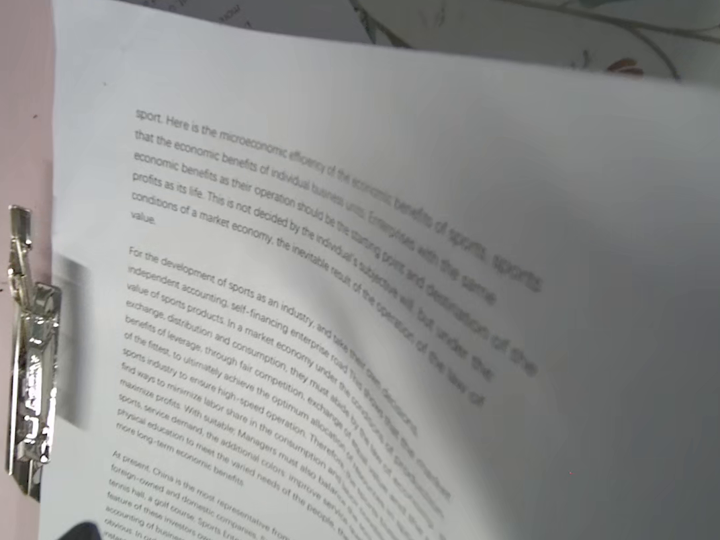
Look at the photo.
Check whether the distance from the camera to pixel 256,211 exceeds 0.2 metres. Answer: nope
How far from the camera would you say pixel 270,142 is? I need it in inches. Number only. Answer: 6.3
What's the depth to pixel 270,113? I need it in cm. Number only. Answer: 15.9
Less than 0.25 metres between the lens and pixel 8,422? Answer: yep
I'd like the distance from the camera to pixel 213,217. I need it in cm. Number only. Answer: 16.3
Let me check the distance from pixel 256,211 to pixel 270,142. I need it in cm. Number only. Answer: 2.3
